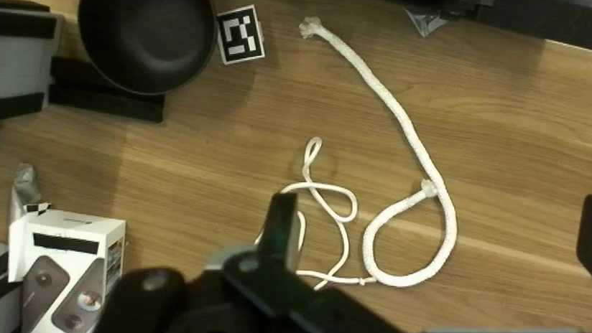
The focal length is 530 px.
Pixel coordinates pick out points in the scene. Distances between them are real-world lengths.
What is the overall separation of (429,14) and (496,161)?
215 millimetres

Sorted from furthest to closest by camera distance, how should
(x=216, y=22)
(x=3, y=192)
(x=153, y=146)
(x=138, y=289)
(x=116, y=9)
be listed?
(x=3, y=192), (x=153, y=146), (x=116, y=9), (x=216, y=22), (x=138, y=289)

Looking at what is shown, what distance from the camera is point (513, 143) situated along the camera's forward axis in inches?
26.70

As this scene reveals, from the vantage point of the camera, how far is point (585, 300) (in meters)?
0.71

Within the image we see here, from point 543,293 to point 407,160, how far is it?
27.1cm

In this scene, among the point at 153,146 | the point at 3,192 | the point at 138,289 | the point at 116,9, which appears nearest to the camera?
the point at 138,289

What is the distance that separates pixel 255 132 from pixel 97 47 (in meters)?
0.23

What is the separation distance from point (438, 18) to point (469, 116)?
0.444ft

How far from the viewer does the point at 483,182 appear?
2.286ft

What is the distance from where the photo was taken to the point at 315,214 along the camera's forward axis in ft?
2.44

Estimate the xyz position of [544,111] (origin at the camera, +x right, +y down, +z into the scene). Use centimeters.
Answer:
(32.5, -7.2, 66.2)

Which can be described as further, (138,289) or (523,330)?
(523,330)

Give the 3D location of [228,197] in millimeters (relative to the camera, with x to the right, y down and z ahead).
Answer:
(-94, 42, 757)

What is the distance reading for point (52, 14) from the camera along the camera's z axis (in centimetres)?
70.8

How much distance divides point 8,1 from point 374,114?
460 millimetres

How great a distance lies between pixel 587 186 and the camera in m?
0.68

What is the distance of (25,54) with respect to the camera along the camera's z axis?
0.68 metres

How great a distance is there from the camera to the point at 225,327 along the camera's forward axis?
0.12 m

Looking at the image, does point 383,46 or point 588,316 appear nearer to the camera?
point 383,46

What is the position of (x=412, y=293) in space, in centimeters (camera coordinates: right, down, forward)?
(16.7, 18.2, 75.1)

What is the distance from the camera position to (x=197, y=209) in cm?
76.8

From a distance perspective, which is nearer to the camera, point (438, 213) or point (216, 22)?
point (216, 22)

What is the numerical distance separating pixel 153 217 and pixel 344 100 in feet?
1.06
